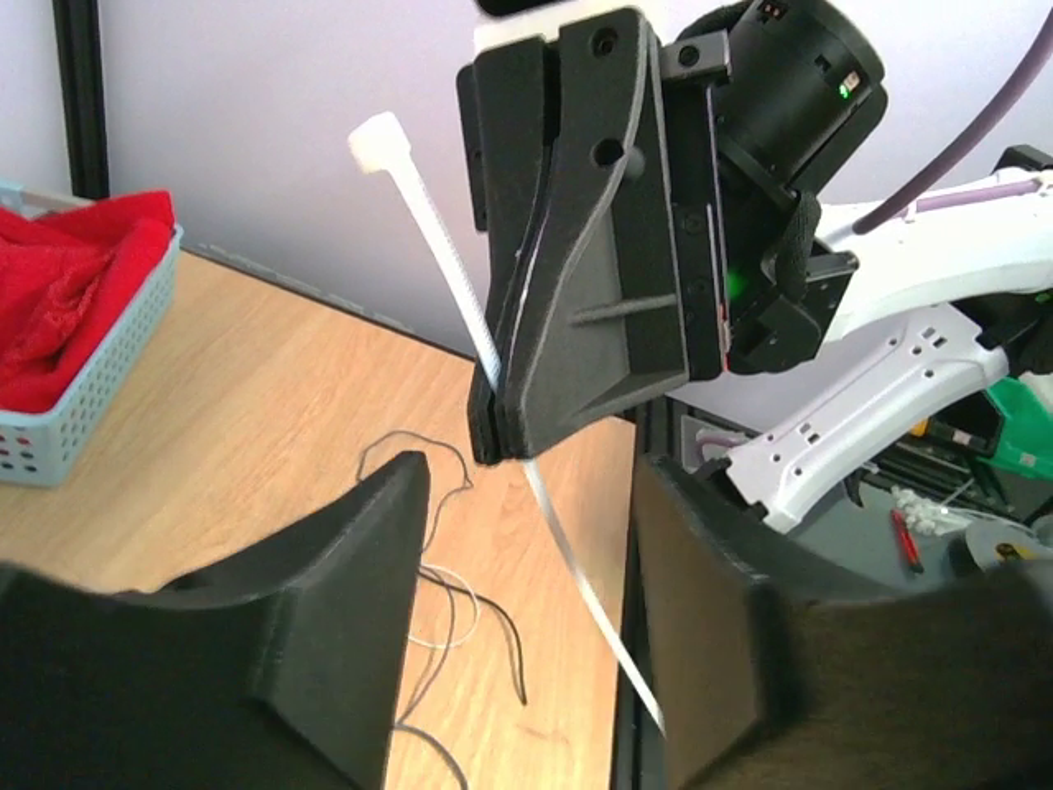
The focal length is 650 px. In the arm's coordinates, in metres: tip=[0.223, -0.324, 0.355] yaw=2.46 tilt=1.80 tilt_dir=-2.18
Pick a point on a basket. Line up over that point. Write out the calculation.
Basket: pixel (41, 445)
Where the gripper would land: (500, 474)
Error right in the picture: about -0.265 m
Error up in the picture: about 0.227 m
Picture right, in the arm's axes = (cos(yaw), sin(yaw)) = (cos(2.46), sin(2.46)) = (-0.777, 0.630)
Picture up, in the arm's axes = (-sin(yaw), cos(yaw)) = (-0.630, -0.777)
Move = error right * picture right + error up * picture up = -0.265 * (-0.777, 0.630) + 0.227 * (-0.630, -0.777) = (0.063, -0.343) m
New position = tip + move = (0.223, -0.324) + (0.063, -0.343) = (0.286, -0.667) m
Length of the move = sqrt(0.063^2 + (-0.343)^2) = 0.349 m
Lined up to begin with (within 0.02 m)? 0.349 >= 0.02, so no
